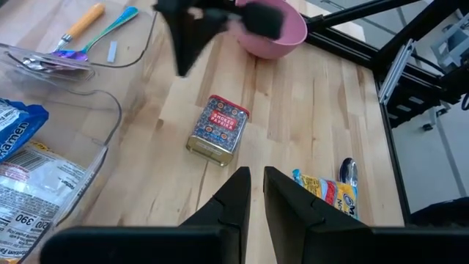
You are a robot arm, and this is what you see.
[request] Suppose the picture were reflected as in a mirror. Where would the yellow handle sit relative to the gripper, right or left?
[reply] Right
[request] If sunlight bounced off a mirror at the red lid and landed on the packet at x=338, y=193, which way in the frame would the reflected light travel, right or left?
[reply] Right
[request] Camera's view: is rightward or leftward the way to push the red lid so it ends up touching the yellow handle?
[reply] Leftward
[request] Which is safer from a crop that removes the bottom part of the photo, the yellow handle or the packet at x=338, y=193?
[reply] The yellow handle
